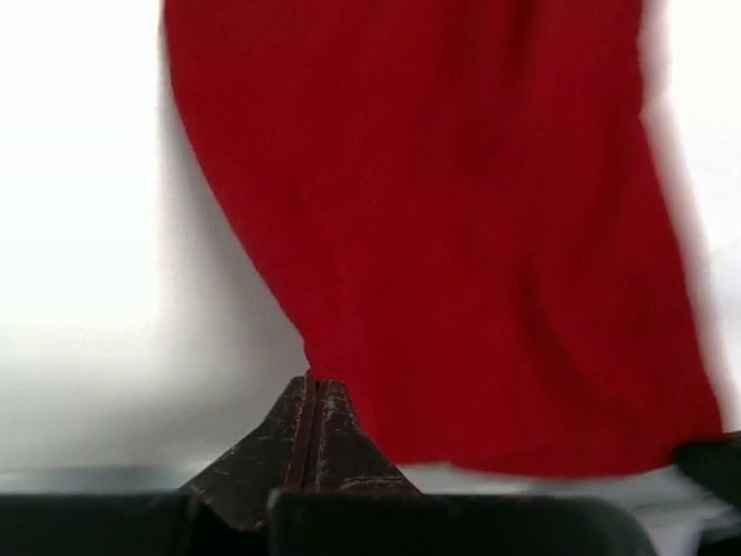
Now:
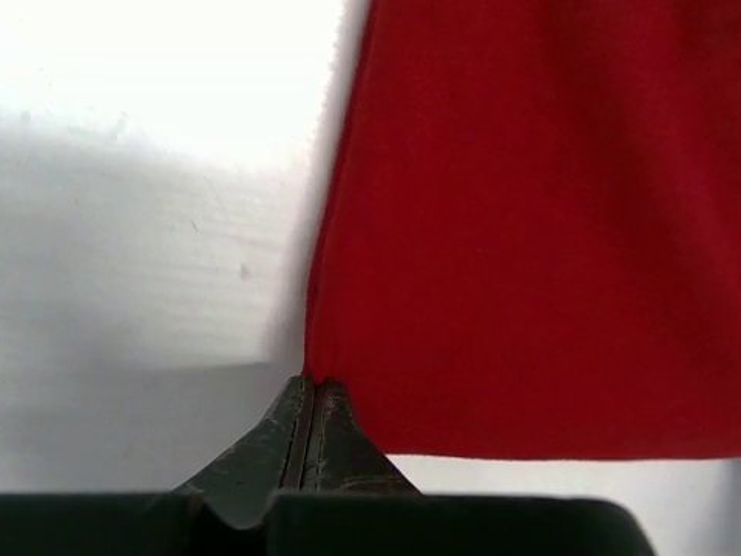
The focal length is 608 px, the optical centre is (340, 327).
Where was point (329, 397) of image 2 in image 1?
on the gripper
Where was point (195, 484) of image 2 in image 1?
on the gripper
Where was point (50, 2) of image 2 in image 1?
out of view
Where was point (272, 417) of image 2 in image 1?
on the gripper
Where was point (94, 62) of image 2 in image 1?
out of view
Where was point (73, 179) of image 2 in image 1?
out of view
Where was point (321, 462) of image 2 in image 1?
on the gripper
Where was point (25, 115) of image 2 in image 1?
out of view
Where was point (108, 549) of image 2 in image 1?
on the gripper
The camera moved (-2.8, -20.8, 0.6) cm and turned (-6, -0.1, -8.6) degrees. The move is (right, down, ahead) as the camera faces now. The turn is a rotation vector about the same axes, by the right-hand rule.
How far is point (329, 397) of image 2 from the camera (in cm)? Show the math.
Same point in image 1: it moves with the camera, so can't triangulate
Depth ≈ 12.7 cm
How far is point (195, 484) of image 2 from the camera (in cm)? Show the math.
Same point in image 1: it moves with the camera, so can't triangulate
Depth ≈ 8.5 cm
